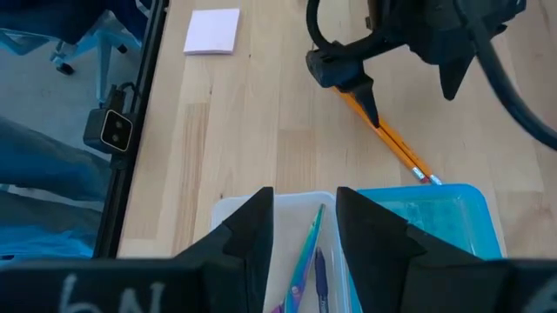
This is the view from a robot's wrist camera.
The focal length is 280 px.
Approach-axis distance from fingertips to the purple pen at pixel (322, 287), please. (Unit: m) 0.126
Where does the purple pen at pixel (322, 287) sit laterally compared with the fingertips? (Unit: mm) right by 37
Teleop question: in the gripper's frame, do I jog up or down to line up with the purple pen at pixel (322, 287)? down
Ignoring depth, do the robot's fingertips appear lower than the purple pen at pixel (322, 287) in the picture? no
